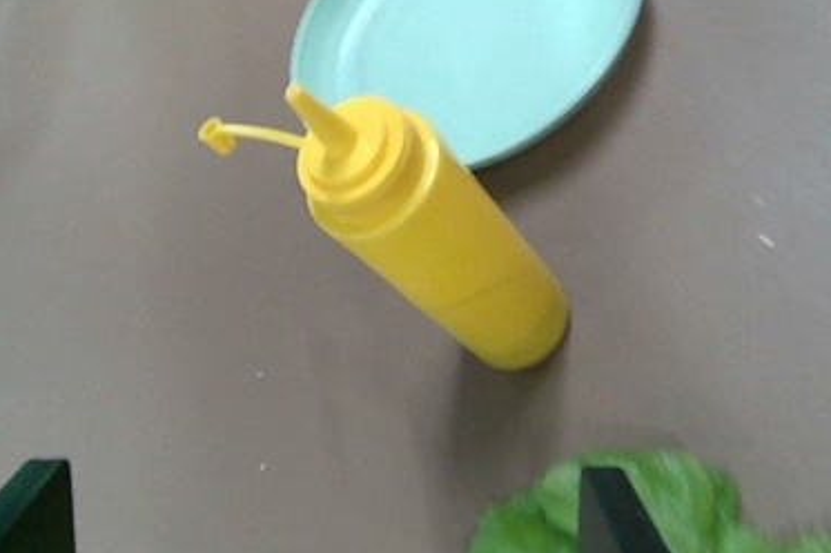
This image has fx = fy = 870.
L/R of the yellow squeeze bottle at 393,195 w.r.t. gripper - right
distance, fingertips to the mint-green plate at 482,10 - 344 mm
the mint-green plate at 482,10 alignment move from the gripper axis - 63 mm right; 111 mm up
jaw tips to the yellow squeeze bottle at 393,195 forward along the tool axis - 96 mm
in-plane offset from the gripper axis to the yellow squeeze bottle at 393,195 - 12 mm right; 42 mm up
